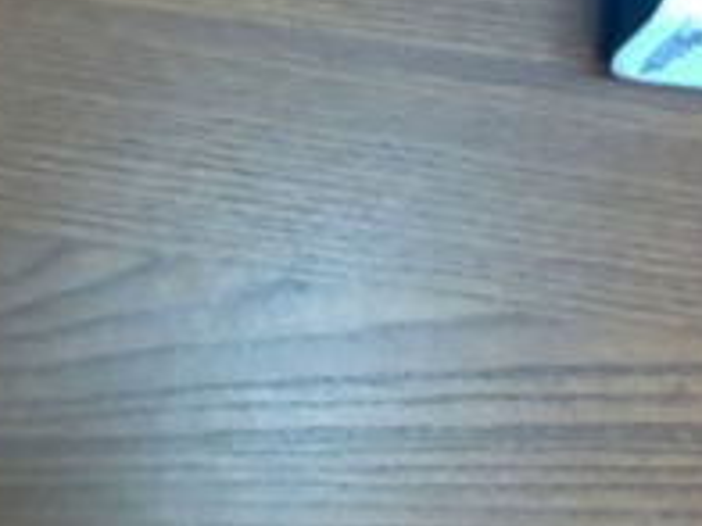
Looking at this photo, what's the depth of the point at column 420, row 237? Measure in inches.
That's 17.2 inches.

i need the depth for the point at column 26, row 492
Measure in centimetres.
The point at column 26, row 492 sits about 39.2 centimetres away.

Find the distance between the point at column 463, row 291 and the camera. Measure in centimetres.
Approximately 43.9 centimetres.

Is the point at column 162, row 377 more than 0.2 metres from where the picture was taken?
Yes.

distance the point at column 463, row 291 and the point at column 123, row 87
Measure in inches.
Around 5.6 inches, point to point.

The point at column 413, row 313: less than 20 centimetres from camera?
No.

